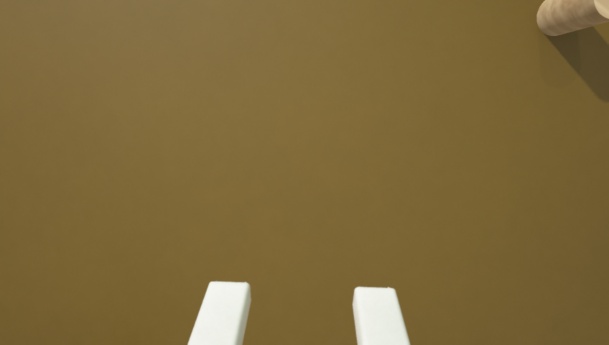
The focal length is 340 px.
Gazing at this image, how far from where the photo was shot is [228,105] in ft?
0.767

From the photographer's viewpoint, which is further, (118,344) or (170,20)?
(118,344)

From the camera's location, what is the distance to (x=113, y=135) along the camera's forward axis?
0.238 metres

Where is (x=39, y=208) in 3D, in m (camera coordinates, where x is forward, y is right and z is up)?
(0.248, -0.191, -0.026)

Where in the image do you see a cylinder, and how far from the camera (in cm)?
[571,15], 19.6 cm

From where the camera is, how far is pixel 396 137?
238 millimetres

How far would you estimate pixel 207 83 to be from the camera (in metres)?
0.231

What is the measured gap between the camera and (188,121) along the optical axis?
0.236m

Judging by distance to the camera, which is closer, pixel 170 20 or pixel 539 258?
pixel 170 20

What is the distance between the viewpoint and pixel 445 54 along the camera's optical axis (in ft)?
0.746

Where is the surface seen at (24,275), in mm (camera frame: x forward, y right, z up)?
(258, -210, -77)

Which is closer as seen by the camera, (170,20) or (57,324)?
(170,20)

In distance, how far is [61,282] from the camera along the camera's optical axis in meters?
0.259

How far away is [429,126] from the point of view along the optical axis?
0.236m

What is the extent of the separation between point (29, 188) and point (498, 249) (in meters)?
0.343

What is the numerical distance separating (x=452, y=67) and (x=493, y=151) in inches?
2.59

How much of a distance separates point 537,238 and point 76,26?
35.1 cm

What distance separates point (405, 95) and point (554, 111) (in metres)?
0.103
